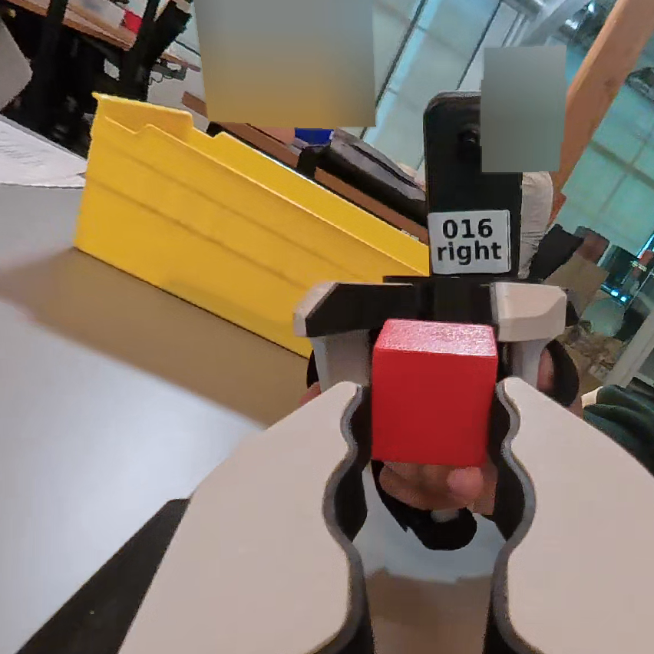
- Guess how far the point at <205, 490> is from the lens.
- about 3.8 inches
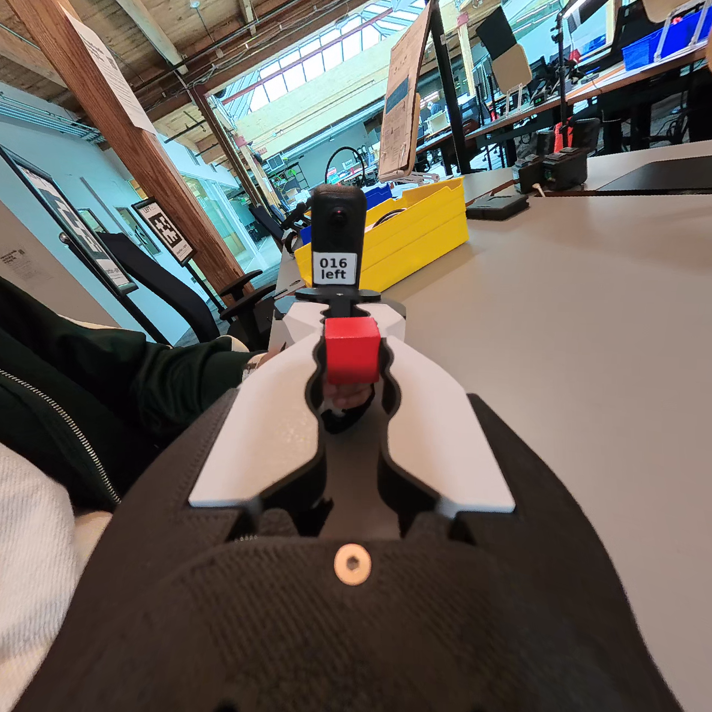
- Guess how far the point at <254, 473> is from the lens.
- about 2.7 inches
